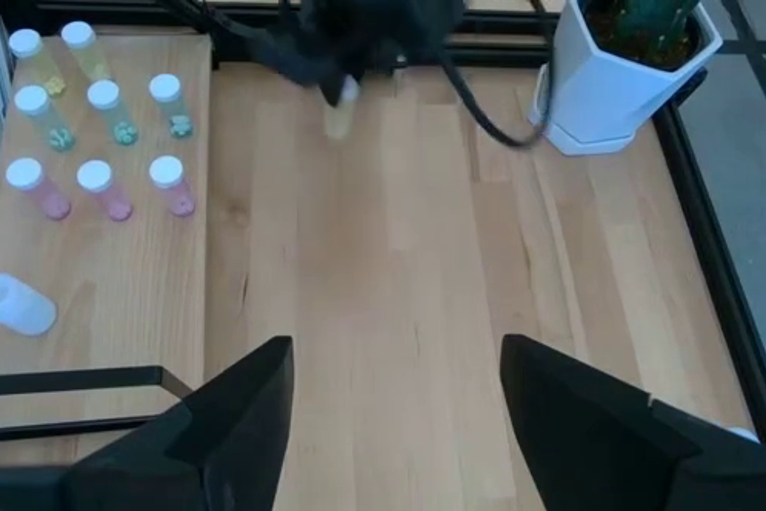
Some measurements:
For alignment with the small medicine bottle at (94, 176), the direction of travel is left.
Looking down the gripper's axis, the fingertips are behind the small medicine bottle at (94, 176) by 0.304 m.
